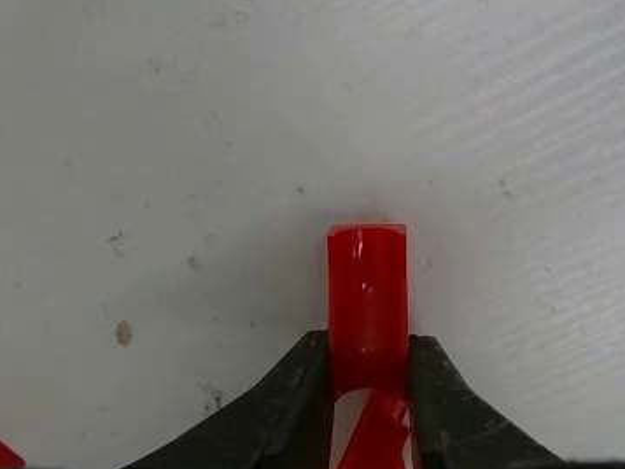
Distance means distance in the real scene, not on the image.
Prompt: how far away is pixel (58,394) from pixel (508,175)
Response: about 0.117 meters

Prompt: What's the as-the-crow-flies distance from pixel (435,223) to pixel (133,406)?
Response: about 0.084 meters

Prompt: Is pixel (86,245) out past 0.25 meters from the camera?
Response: no

